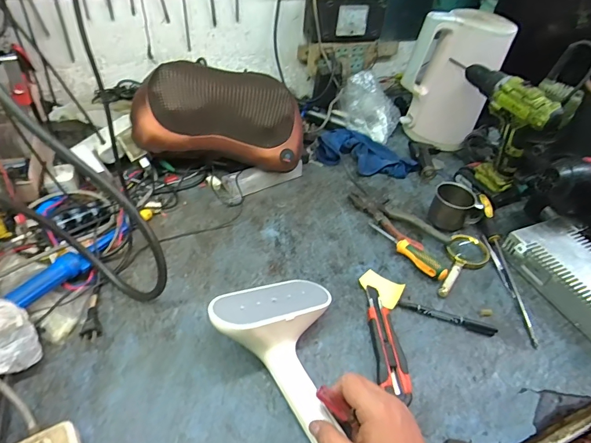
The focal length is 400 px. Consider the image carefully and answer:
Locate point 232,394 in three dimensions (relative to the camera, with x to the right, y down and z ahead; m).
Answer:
(-0.075, 0.205, 0.478)

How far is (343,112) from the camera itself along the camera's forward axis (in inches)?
35.47

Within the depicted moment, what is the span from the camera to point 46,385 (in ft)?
1.54

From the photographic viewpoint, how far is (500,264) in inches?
26.03

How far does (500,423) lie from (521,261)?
0.28 meters

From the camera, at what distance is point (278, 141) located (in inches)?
28.27

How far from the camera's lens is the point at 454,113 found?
87.9 cm

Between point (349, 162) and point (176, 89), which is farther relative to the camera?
point (349, 162)

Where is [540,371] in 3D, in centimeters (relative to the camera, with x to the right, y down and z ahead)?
(32.5, 20.0, 53.3)

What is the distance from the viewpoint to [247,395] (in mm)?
478

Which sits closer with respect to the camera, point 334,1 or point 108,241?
point 108,241

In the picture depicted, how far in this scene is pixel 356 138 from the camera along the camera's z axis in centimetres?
87.5

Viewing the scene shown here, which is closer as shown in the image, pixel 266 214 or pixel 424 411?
pixel 424 411

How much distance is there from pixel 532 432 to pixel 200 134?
2.083 ft

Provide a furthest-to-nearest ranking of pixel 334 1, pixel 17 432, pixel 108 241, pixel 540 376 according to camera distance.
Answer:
pixel 334 1, pixel 108 241, pixel 540 376, pixel 17 432

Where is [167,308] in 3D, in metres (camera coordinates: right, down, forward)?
(-0.177, 0.120, 0.558)

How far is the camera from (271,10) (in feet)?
2.71

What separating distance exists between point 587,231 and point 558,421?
14.10 inches

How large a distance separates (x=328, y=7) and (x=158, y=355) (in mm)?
714

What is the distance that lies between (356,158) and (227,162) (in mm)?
272

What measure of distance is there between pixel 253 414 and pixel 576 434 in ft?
1.35

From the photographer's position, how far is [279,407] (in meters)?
0.47

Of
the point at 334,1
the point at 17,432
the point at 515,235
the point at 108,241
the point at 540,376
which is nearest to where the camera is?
the point at 17,432
